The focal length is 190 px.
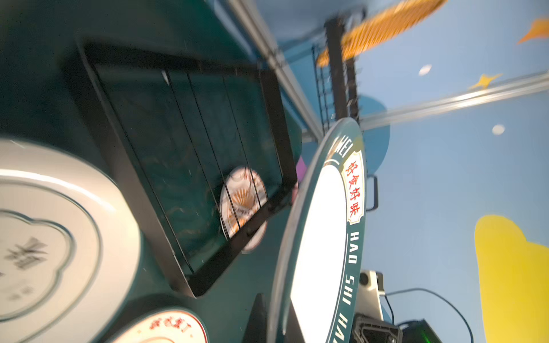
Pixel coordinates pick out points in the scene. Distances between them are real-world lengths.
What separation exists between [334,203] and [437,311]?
64.9 centimetres

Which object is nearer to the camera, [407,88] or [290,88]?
[290,88]

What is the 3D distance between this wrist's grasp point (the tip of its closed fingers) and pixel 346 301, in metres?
0.132

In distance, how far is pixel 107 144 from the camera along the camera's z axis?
0.655ft

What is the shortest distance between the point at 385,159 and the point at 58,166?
2.625 feet

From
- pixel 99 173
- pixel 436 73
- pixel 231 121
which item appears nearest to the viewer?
pixel 99 173

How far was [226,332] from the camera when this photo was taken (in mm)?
381

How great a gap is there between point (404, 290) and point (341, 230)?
0.594 meters

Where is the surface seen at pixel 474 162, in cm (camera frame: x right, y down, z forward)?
(60.6, -7.7, 57.0)

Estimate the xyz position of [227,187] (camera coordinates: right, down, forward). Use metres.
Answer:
(-0.085, -0.002, 0.382)

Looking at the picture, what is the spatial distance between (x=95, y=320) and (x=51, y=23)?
288mm

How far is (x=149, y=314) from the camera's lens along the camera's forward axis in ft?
0.839

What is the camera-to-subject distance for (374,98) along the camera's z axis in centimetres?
65.7

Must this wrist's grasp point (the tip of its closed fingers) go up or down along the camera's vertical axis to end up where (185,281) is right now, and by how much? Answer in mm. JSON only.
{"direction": "down", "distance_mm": 62}

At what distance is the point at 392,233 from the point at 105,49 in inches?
30.43

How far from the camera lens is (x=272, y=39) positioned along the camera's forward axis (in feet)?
1.370

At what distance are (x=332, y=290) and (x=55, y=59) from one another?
346mm

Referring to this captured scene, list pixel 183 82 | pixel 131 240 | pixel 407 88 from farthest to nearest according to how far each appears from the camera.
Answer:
pixel 407 88 > pixel 183 82 > pixel 131 240

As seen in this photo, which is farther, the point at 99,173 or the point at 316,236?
the point at 99,173

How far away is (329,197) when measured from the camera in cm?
15.9

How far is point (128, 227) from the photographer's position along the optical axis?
0.232 metres

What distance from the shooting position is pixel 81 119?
0.210 meters

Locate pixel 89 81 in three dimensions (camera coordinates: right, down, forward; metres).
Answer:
(-0.159, -0.090, 0.170)

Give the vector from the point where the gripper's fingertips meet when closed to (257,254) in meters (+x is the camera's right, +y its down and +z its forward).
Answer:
(-0.031, 0.102, 0.390)

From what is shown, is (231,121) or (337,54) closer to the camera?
(337,54)

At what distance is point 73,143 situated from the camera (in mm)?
204

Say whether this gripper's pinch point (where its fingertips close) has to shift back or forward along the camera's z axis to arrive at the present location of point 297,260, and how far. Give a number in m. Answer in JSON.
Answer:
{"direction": "back", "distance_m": 0.022}
